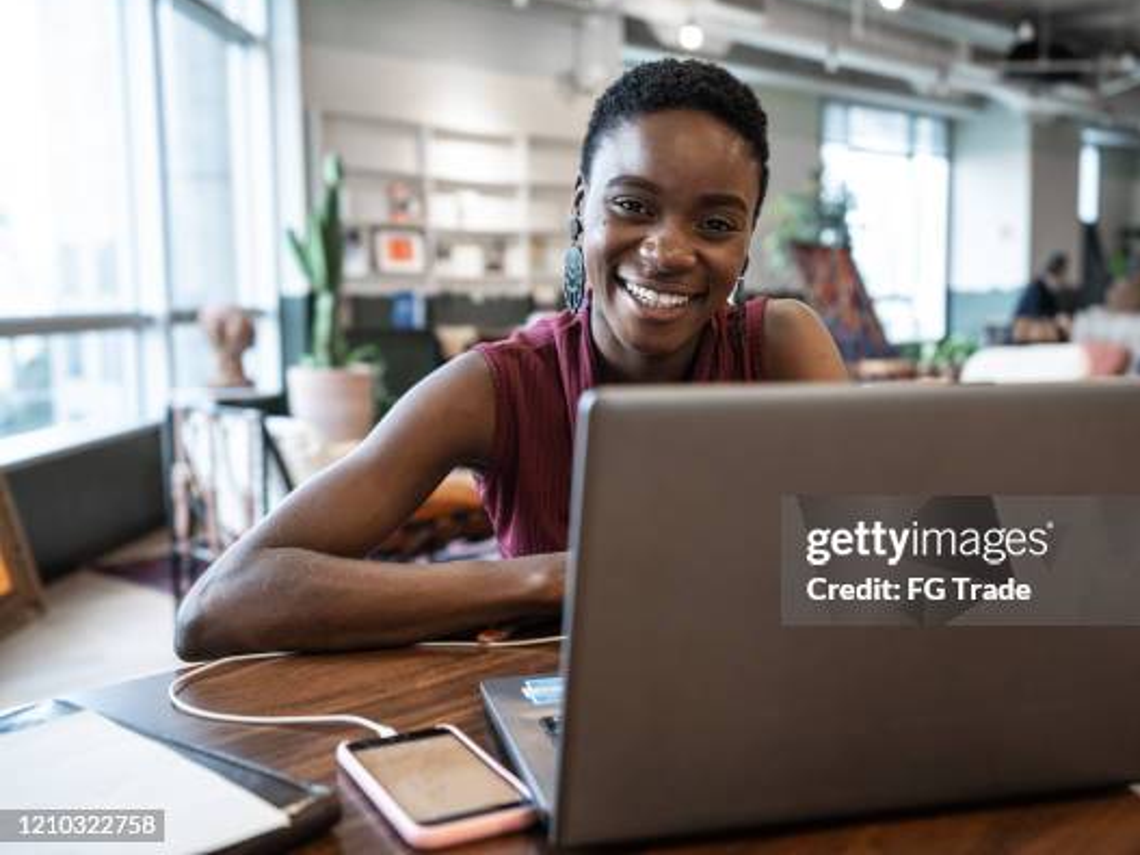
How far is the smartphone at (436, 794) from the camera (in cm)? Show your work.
Edge pixels: (337, 748), (535, 818)
Real size across the view ≈ 14.6 cm
Size in pixels = √((535 - 337)² + (818 - 748)²) = 210 px
Focal length ≈ 1080 px
Depth = focal length × real size / size in pixels = 1080 × 14.6 / 210 = 75.1 cm
